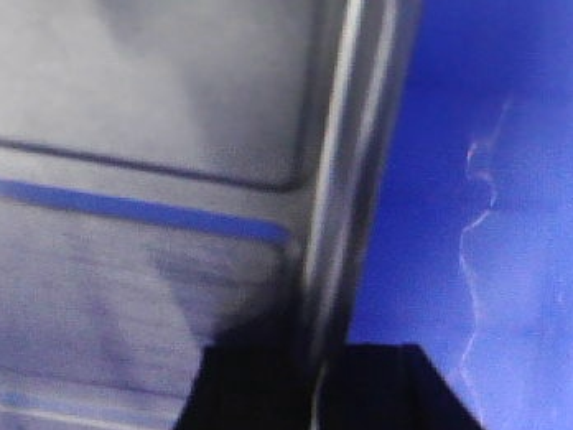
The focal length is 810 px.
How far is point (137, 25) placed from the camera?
0.101 meters

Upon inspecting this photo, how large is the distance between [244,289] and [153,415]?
3.1 cm

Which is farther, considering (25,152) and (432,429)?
(25,152)

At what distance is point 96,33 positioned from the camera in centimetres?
10.2

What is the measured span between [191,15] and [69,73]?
0.018 meters

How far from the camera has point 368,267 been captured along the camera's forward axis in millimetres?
181

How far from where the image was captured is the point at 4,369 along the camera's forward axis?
13.1 centimetres

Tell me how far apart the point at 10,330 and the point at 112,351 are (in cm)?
1.6

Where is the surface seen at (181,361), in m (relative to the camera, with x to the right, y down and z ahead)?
(-0.016, 0.022, 0.124)

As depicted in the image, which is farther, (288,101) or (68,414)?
(68,414)

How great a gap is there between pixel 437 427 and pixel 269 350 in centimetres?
3.0

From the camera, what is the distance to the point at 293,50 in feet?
0.329

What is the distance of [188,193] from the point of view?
11.0cm

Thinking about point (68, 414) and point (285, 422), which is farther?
point (68, 414)

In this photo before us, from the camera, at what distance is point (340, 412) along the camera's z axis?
0.095 m

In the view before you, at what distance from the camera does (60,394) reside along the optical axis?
0.432ft

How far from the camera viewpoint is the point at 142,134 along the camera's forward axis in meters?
0.107

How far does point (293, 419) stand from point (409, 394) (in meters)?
0.014

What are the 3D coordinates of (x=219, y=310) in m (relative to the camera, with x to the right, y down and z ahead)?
(-0.010, 0.014, 0.117)

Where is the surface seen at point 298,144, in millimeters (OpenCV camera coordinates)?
(2, -9, 105)
